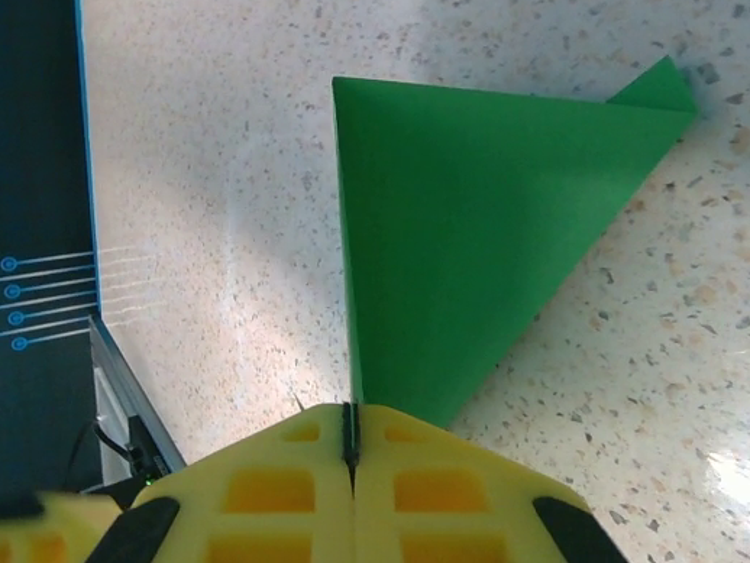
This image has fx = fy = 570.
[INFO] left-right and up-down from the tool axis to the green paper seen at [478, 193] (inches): right: 1, up: 1
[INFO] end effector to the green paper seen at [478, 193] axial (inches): 2
